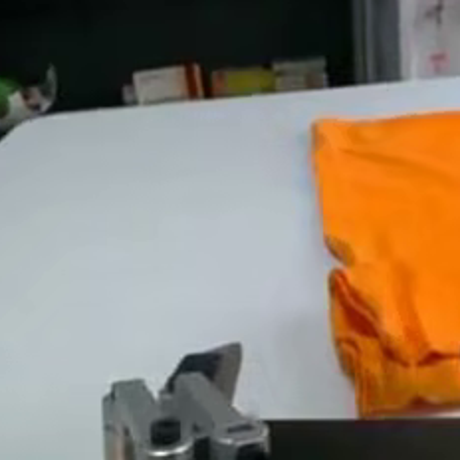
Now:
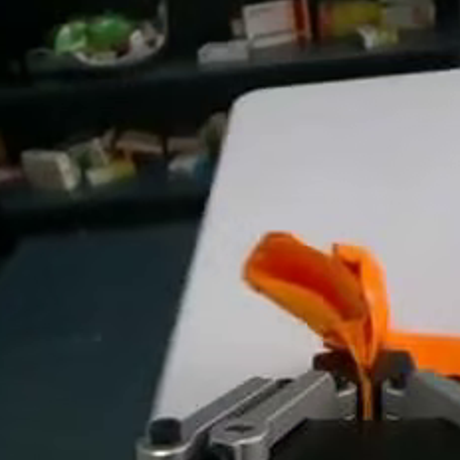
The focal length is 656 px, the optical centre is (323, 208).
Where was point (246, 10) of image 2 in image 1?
[137, 77]
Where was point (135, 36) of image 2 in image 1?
[14, 98]
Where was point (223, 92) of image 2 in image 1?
hidden
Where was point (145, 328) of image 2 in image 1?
hidden
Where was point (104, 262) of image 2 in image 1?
out of view
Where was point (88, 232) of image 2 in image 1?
out of view
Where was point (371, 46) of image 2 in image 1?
hidden
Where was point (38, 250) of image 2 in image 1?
out of view
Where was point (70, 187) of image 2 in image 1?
out of view
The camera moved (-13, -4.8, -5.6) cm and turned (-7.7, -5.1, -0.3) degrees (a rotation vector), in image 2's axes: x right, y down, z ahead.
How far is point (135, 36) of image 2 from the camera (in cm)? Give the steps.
In image 1: (14, 98)
Lens distortion: small
Corrected for the turn = (14, 98) rotated by (7.7, 5.1, 0.3) degrees = (75, 9)
Shift in x = 75 − 135 = -60 px
Pixels from centre = 75 − 323 = -248 px
Depth = (focal length × move right − pixels from centre × move ahead) ÷ shift = (656 × (-13) − (-248) × (-5.6)) ÷ (-60) = (-8528 − 1388.8) ÷ (-60) = -9916.8 ÷ (-60) = 165.3 cm
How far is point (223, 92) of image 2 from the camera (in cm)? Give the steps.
In image 1: hidden, so can't triangulate
Estimated depth ≈ 196.2 cm
